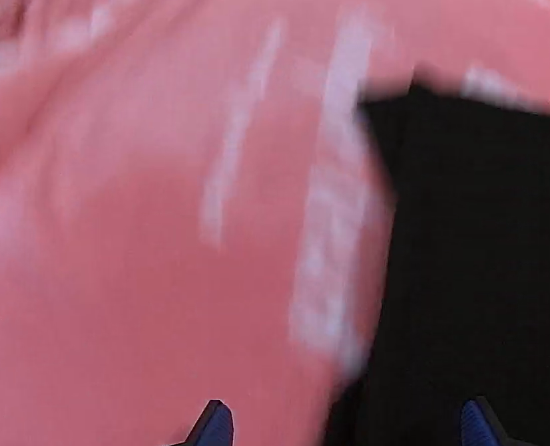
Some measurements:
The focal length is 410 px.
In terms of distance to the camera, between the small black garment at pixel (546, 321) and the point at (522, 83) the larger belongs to the point at (522, 83).
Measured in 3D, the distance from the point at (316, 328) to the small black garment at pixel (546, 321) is 10.4 cm.
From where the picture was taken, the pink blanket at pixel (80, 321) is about 16.5 cm away.
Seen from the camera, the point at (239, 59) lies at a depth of 26.6 cm.
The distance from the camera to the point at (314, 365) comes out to 15.0 cm.
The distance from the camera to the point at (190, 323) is 16.1 cm.
